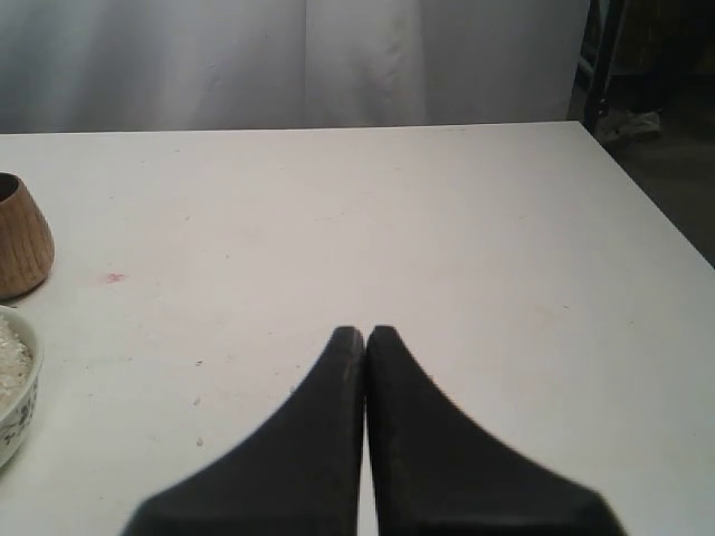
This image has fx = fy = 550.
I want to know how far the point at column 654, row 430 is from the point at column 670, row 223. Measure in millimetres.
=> roughly 246mm
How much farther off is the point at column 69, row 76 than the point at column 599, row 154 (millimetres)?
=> roughly 218mm
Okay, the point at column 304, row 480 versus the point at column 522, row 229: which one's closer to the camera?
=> the point at column 304, row 480
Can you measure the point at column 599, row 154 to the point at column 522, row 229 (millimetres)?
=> roughly 192mm
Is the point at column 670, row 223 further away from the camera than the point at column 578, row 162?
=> no
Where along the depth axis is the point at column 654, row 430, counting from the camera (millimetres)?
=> roughly 323mm
